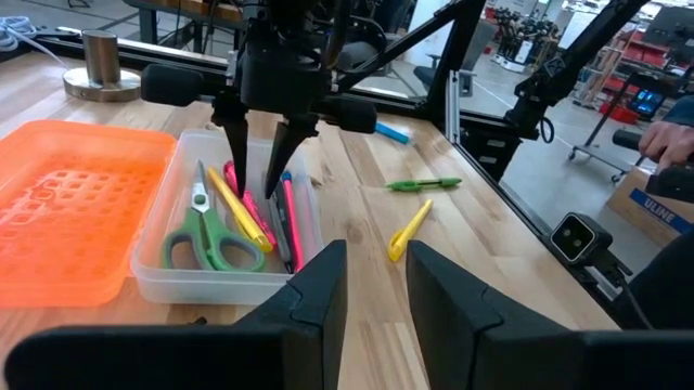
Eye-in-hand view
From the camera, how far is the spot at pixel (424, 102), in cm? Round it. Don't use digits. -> Seventy-five centimetres.
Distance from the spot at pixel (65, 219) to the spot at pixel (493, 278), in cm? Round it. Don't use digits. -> Thirty-nine centimetres.
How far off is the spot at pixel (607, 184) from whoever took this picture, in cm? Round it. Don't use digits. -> Three hundred forty-five centimetres.
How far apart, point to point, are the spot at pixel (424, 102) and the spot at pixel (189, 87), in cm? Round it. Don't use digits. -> Fifty-seven centimetres.
